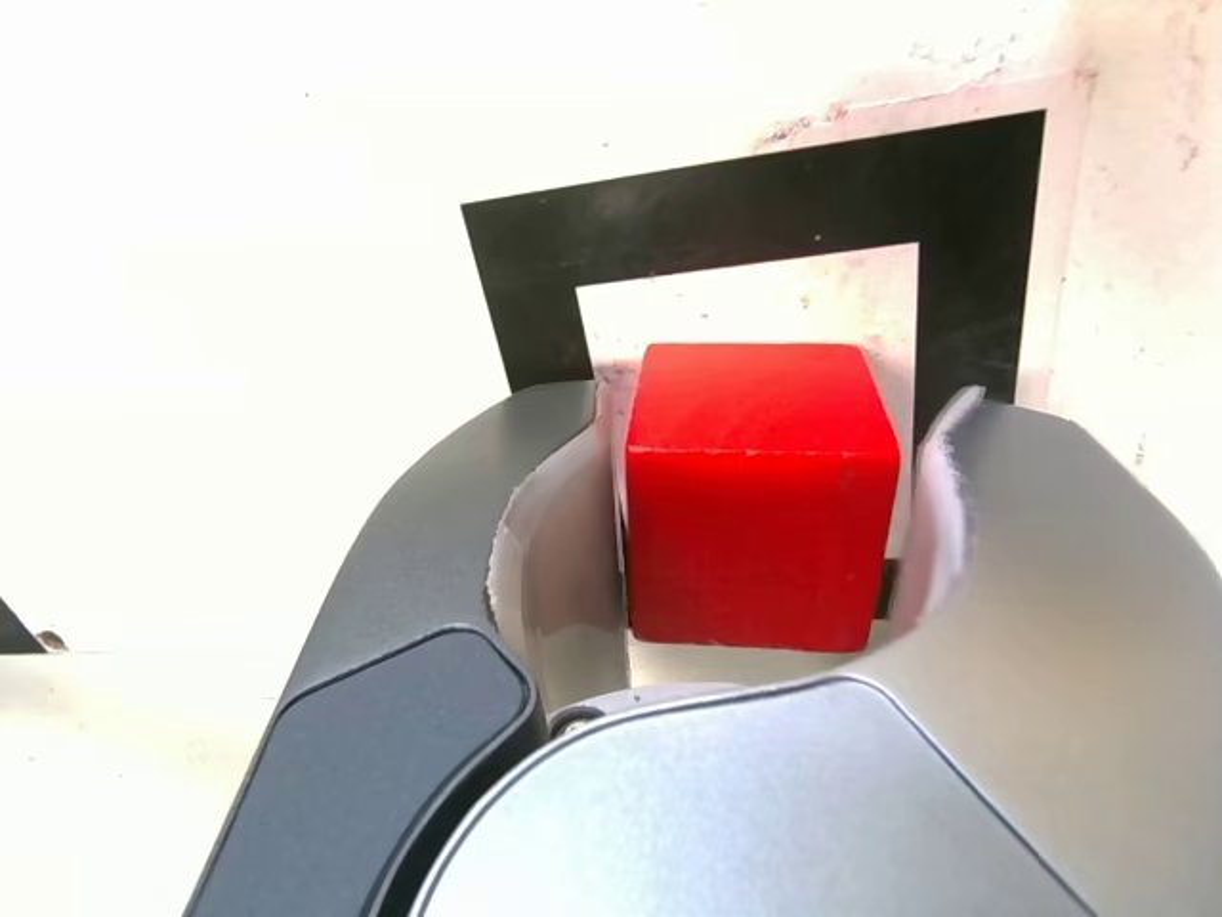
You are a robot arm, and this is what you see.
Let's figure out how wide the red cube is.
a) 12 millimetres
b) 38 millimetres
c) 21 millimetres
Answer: b
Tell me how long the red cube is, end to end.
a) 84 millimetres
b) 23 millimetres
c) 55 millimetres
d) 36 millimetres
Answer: c
